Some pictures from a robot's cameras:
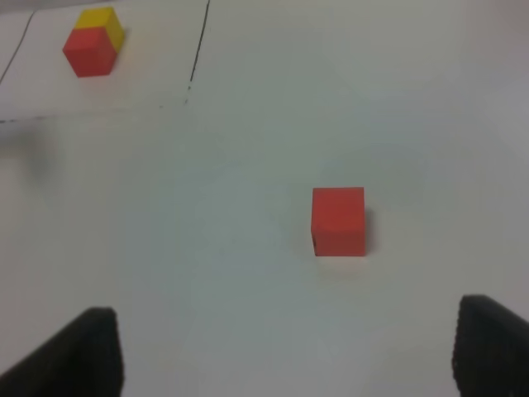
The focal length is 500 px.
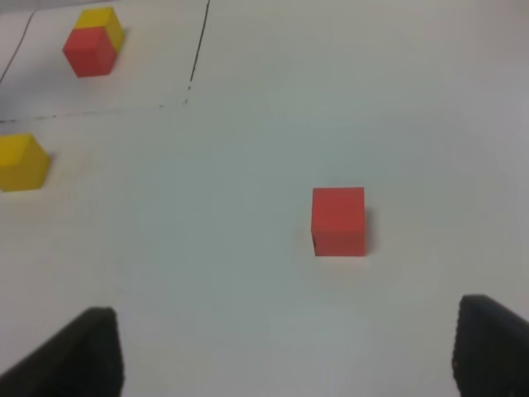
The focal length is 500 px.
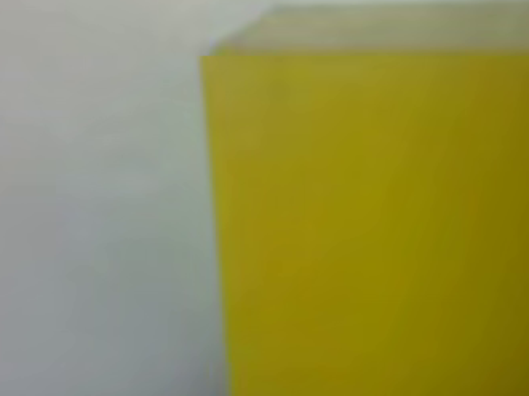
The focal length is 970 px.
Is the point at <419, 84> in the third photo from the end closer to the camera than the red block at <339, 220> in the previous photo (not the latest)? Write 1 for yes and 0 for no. 0
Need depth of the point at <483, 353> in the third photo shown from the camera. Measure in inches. 3.7
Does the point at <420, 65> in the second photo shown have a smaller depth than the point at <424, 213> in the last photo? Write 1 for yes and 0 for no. 0
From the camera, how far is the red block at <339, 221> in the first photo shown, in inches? 14.8
